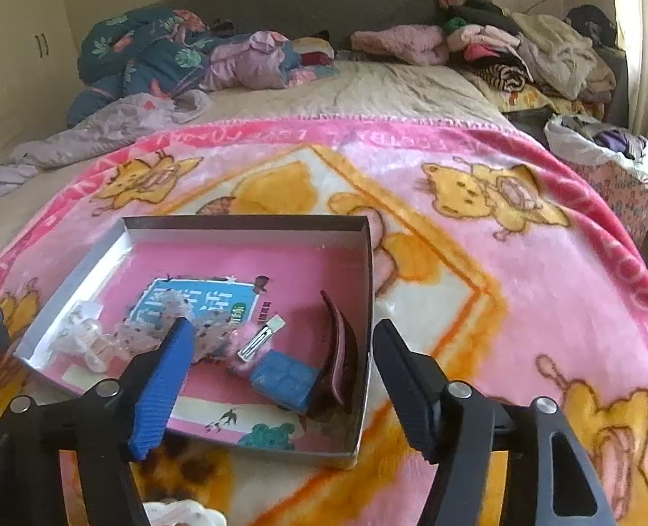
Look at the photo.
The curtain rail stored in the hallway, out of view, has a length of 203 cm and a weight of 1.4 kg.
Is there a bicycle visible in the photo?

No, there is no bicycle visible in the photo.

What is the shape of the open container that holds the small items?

The open container is rectangular.

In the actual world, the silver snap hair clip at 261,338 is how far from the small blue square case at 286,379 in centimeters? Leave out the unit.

3.8

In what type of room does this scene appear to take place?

Bedroom

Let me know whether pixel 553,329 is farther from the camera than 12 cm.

yes

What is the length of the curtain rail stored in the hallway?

203 cm

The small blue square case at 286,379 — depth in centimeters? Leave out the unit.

20.1

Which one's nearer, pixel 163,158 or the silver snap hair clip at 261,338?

silver snap hair clip at 261,338

